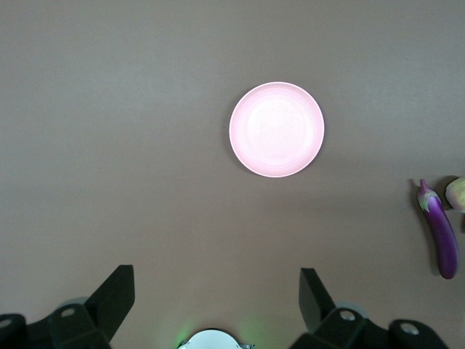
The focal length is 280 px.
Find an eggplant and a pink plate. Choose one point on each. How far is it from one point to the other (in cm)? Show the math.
Eggplant: at (445, 239), depth ≈ 60.7 cm
Pink plate: at (277, 126), depth ≈ 60.6 cm
Offset in the image plane ≈ 44.0 cm
Depth offset = 60.7 − 60.6 = 0.1 cm
Distance = √(offset in the image plane² + depth offset²) = √(44.0² + 0.1²) = 44.0 cm
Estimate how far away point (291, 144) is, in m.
0.611
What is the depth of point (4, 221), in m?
0.685
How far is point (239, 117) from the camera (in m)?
0.594
